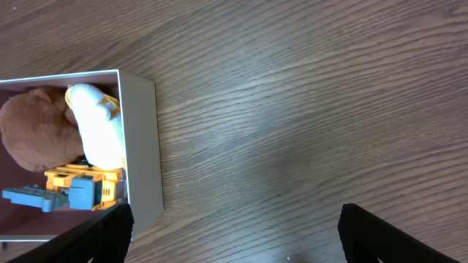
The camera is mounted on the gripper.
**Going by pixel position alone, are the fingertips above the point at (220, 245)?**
Yes.

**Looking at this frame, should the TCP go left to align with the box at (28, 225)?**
Yes.

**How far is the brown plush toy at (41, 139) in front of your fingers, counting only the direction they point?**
About 18.6 centimetres.

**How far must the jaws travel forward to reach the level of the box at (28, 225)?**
About 16.2 centimetres.

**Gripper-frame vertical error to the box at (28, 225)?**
17.8 centimetres down.

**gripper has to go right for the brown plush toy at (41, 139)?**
No.

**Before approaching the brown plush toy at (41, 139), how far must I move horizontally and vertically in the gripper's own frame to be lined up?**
23.7 centimetres left, 5.9 centimetres down.

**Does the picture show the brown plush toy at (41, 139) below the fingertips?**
No.

